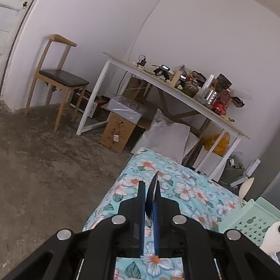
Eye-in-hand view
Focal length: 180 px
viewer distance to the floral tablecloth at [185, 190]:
0.45 m.
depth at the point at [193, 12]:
1.98 m.
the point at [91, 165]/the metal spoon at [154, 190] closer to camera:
The metal spoon at [154, 190].
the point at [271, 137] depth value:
2.01 m.
